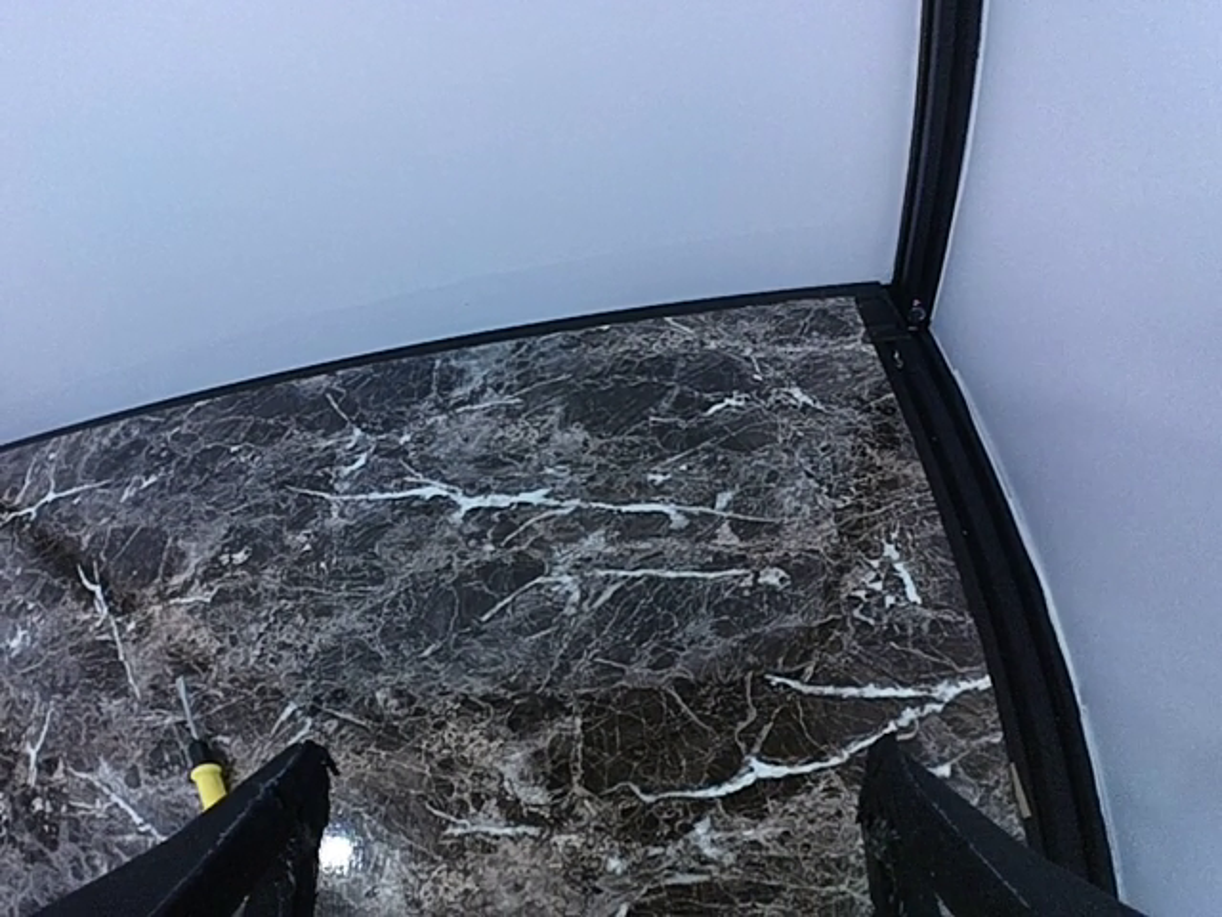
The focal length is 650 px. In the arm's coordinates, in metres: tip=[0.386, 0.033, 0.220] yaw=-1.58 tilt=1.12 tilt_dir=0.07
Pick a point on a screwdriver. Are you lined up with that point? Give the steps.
Screwdriver: pixel (205, 765)
Where the gripper would land if it went straight down: (672, 860)
Gap right in the picture ≈ -0.258 m
Gap up in the picture ≈ 0.032 m
Picture right, in the arm's axes = (cos(yaw), sin(yaw)) = (cos(-1.58), sin(-1.58)) = (-0.009, -1.000)
Picture up, in the arm's axes = (-sin(yaw), cos(yaw)) = (1.000, -0.009)
Move = gap right · picture right + gap up · picture up = -0.258 · (-0.009, -1.000) + 0.032 · (1.000, -0.009) = (0.034, 0.258) m
Target = tip + move = (0.386, 0.033) + (0.034, 0.258) = (0.420, 0.291) m
Length of the move = √(0.034² + 0.258²) = 0.260 m
Lined up (within 0.02 m)? 0.260 ≥ 0.02, so no
